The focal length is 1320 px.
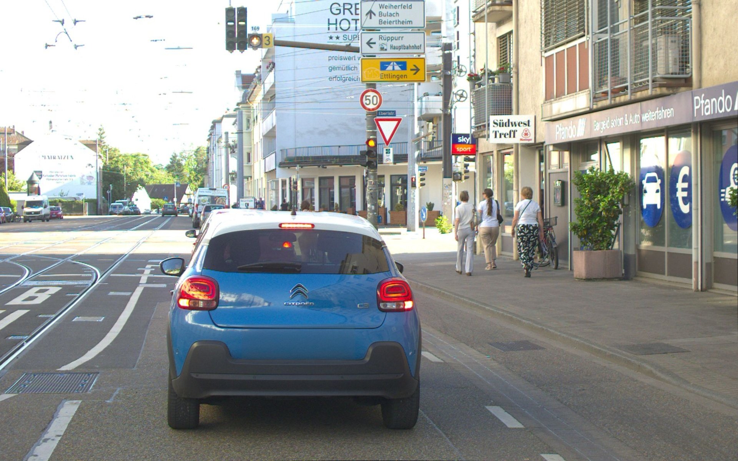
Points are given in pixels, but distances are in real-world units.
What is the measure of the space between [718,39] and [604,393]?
373 inches

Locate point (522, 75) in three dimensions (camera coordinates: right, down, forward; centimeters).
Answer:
(355, -340, 2999)

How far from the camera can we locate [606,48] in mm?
22357

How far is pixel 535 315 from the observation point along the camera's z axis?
17127 millimetres

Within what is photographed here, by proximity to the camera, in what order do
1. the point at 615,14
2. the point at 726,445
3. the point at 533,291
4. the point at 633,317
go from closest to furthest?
the point at 726,445, the point at 633,317, the point at 533,291, the point at 615,14

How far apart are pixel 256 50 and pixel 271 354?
84.9 ft

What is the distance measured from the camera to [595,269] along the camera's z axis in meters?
22.2

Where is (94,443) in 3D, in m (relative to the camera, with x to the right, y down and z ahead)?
(-1.74, 1.39, 8.45)

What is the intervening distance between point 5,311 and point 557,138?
13231 millimetres

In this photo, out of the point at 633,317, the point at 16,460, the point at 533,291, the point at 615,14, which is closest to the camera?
the point at 16,460

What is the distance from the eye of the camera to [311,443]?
8595 millimetres

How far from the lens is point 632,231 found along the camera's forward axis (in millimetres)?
22956

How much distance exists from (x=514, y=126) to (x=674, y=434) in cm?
1997

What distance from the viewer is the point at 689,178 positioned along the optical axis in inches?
806

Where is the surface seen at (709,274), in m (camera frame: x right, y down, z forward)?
(5.01, 0.70, 19.22)

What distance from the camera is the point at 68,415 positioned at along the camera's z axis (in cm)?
945

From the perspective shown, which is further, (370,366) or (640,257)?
(640,257)

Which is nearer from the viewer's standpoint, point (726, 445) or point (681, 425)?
point (726, 445)

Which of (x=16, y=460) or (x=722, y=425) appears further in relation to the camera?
(x=722, y=425)

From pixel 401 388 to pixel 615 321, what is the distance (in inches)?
327

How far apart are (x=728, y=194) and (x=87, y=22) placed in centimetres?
1509

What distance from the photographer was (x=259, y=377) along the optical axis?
8.17 meters

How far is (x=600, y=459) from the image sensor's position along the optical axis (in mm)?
8322
